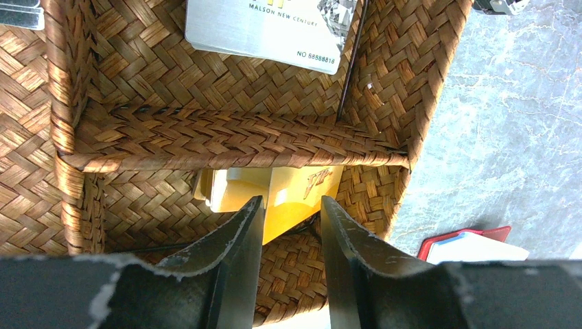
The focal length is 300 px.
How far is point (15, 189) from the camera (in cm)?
15.0
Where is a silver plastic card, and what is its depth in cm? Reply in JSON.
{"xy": [268, 34], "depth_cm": 15.0}
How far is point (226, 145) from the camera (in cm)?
12.4
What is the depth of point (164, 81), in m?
0.159
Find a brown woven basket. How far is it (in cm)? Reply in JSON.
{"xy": [226, 140], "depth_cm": 13.0}
